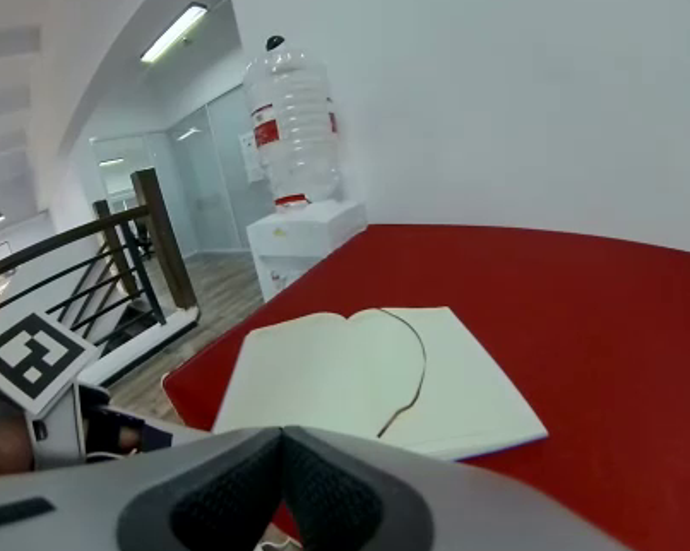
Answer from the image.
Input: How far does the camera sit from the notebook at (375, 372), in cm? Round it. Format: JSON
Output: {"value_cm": 25}
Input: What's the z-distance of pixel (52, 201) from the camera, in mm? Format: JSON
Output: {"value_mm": 2631}
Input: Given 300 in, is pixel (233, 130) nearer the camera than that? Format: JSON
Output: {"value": true}
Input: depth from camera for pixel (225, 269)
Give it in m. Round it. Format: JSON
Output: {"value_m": 3.27}
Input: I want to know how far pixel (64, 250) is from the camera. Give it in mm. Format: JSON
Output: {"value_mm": 1571}
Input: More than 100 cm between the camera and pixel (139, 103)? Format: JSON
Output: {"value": true}
